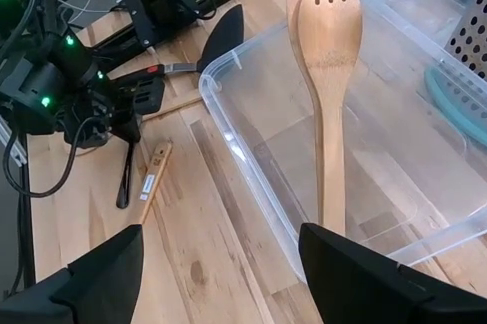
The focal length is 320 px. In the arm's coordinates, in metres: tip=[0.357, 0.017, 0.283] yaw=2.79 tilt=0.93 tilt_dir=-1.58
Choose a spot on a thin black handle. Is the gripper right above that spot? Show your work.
Thin black handle: at (124, 175)
Where the gripper would land: (318, 317)
Error right in the image ≈ -0.256 m
Error up in the image ≈ 0.218 m
Image right, in the arm's axes = (cos(yaw), sin(yaw)) = (cos(2.79), sin(2.79)) = (-0.939, 0.344)
Image up, in the arm's axes = (-sin(yaw), cos(yaw)) = (-0.344, -0.939)
Move = error right · image right + error up · image up = -0.256 · (-0.939, 0.344) + 0.218 · (-0.344, -0.939) = (0.165, -0.293) m
New position = tip + move = (0.357, 0.017) + (0.165, -0.293) = (0.522, -0.276) m
Distance to move = √(0.165² + (-0.293)²) = 0.336 m
Lined up (within 0.02 m)? 0.336 ≥ 0.02, so no
